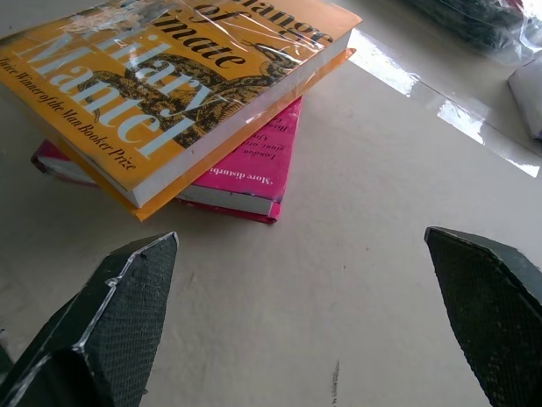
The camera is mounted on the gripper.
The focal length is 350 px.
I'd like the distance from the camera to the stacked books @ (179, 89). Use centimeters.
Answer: 16.6 centimeters
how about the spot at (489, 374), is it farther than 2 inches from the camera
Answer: yes
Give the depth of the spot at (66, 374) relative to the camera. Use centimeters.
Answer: 5.7 centimeters
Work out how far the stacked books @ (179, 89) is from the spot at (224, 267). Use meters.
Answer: 0.090 meters
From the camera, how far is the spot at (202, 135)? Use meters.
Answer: 0.151 meters
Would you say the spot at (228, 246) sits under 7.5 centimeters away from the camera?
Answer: no
